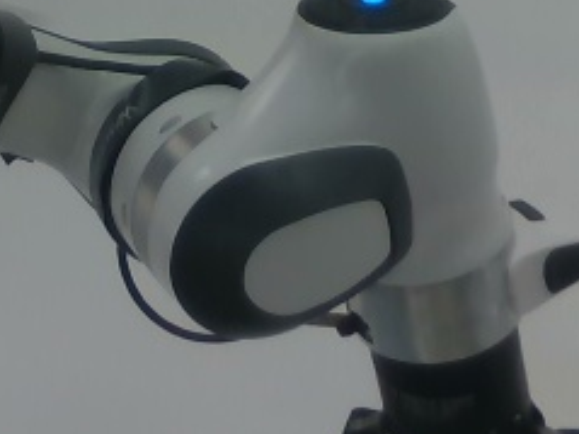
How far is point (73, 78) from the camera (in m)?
0.703
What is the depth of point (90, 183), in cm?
71.0
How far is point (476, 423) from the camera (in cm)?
71.6
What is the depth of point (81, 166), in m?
0.714
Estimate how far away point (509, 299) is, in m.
0.696
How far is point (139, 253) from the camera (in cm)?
66.6
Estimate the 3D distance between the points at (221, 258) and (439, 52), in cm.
13.0
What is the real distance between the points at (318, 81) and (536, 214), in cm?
16.8
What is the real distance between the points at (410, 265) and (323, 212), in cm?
8.0
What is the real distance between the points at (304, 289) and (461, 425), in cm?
14.9
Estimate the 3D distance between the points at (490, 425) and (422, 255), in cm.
11.2
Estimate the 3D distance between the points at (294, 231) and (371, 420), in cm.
22.4
